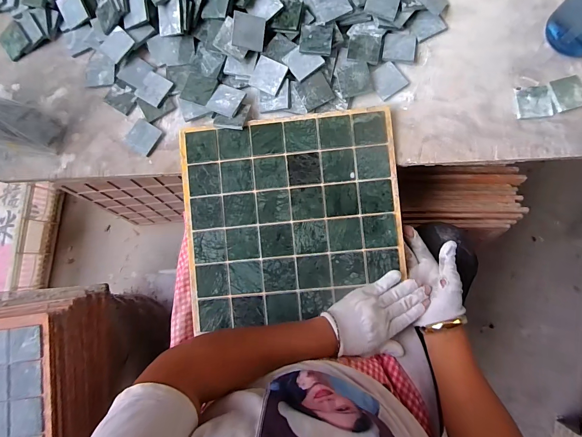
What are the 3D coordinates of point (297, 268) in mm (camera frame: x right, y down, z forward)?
(10, 76, 469)

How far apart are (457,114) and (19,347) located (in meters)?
0.734

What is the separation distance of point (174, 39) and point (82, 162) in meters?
0.250

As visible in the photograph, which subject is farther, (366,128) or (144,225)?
(144,225)

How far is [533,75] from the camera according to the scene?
0.466 m

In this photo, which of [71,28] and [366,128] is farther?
[71,28]

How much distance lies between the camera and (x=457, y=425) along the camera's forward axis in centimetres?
38.4

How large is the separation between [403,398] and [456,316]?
131mm

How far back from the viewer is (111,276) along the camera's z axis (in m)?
0.925

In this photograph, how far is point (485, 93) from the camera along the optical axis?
0.472 metres

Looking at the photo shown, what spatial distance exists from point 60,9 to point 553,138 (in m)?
0.800

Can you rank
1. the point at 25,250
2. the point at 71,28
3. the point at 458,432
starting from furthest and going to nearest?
1. the point at 25,250
2. the point at 71,28
3. the point at 458,432

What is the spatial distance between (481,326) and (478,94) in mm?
637

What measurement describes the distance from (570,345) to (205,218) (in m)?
0.962

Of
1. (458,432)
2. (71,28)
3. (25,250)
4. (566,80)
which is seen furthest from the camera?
(25,250)

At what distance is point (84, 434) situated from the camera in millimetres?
521

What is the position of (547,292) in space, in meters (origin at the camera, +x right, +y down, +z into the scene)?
(0.701, 0.203, 0.843)

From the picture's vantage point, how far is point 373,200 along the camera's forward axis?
1.516ft

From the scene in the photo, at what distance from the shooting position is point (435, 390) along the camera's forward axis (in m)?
0.433

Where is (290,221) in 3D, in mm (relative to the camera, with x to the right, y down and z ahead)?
(0, 4, 474)

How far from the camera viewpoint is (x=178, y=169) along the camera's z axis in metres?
0.500

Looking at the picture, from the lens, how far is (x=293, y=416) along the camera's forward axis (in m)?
0.274

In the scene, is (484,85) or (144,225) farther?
(144,225)
